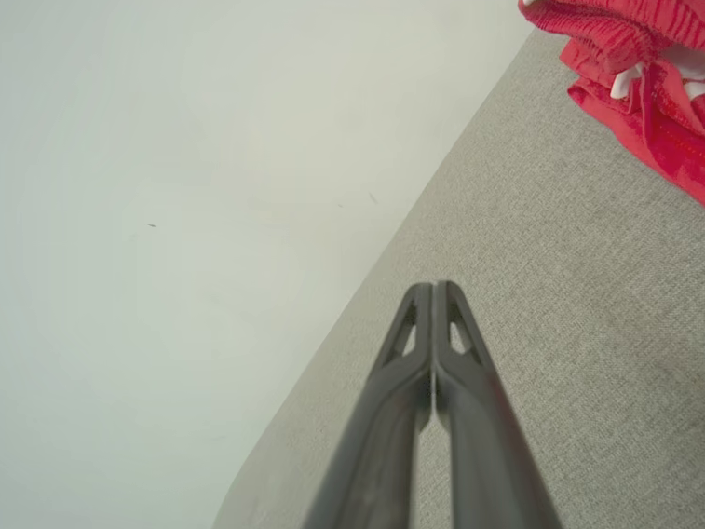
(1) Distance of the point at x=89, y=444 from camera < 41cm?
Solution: no
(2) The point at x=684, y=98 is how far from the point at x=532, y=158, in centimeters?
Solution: 13.8cm
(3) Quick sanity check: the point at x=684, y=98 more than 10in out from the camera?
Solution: no
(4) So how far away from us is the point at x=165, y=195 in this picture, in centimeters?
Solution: 66.1cm
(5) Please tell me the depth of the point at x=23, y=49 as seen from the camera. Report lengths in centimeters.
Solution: 57.7cm
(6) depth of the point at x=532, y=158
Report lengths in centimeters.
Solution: 29.1cm
